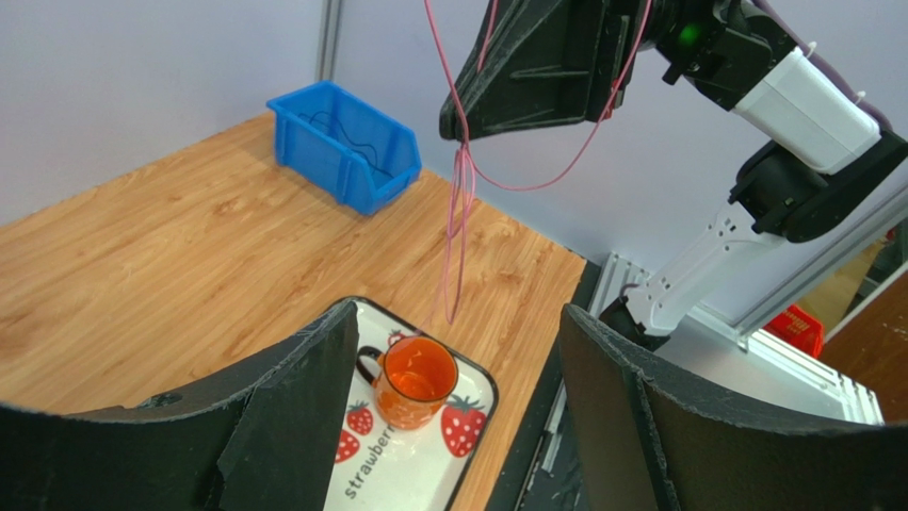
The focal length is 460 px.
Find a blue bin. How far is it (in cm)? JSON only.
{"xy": [363, 178], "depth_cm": 74.6}
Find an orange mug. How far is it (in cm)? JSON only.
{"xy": [415, 383], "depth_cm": 59.0}
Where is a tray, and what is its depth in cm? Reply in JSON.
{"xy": [399, 473], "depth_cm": 53.2}
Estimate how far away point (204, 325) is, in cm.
58.3
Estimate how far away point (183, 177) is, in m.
0.742
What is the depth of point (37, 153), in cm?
58.0
